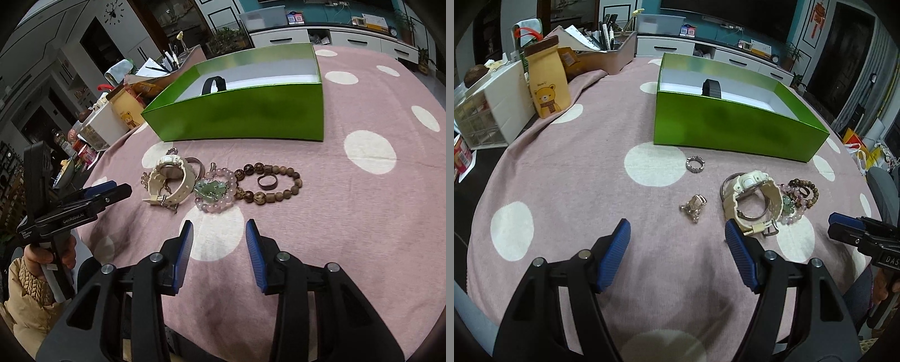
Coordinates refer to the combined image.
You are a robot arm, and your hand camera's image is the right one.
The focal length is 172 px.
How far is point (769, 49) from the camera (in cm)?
156.8
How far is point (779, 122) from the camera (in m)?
0.181
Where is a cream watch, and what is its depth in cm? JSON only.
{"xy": [754, 201], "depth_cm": 18.1}
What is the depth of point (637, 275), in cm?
11.9
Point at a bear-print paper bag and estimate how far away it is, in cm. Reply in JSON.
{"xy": [547, 81], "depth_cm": 17.9}
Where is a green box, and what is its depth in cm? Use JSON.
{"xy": [733, 134], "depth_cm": 20.1}
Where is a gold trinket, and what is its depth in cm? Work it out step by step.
Pixel: (693, 207)
Opposite edges: (687, 215), (703, 197)
Span in the image = √((703 - 687)² + (215 - 197)²) = 24 px
Real span ≈ 2.2 cm
Depth = focal length × real span / span in the image = 172 × 2.2 / 24 = 15.8 cm
